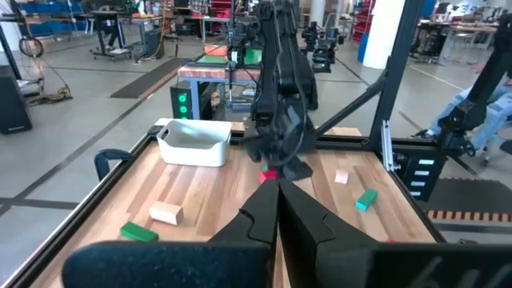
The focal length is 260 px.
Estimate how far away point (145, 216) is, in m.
0.56
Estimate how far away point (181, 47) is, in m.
5.23
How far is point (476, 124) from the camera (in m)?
0.78
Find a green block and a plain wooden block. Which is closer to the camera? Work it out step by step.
Green block: at (369, 197), depth ≈ 61.8 cm
Plain wooden block: at (166, 212), depth ≈ 53.1 cm
Depths: 53.1 < 61.8
Answer: plain wooden block
